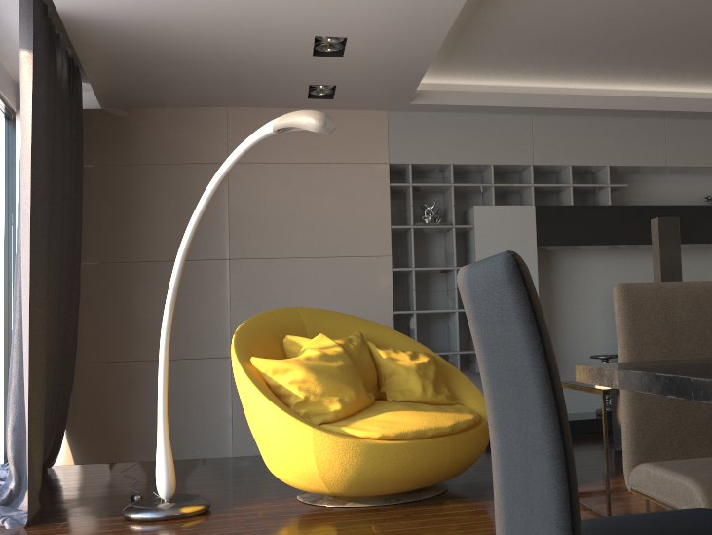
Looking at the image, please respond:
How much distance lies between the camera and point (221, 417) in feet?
20.5

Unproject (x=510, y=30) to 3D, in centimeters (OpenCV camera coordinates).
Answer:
(96, -148, 527)

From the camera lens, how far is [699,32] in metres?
5.24

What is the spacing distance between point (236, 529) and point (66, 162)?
2784 mm

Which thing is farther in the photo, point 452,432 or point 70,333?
point 70,333

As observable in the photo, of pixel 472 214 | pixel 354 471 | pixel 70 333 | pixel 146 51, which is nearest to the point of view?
pixel 354 471

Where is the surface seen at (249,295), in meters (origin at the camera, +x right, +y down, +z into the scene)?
(-0.74, 0.20, 6.33)

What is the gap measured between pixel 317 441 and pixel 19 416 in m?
1.68

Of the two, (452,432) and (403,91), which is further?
(403,91)

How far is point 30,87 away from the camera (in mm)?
4477

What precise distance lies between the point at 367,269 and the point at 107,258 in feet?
5.95

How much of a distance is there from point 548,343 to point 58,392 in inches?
204

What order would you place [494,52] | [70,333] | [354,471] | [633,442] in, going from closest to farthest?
[633,442], [354,471], [494,52], [70,333]

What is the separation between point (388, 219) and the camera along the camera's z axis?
6.45m

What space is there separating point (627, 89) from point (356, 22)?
286cm

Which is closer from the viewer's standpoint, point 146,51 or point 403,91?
point 146,51

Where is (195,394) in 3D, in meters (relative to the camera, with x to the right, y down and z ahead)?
(-1.11, 0.89, 6.29)

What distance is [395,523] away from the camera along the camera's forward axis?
150 inches

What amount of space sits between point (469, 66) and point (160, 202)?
7.89ft

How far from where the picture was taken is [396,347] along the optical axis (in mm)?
5230

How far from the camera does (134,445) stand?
6297 millimetres

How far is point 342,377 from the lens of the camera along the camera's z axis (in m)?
4.36

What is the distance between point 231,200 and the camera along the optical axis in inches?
251
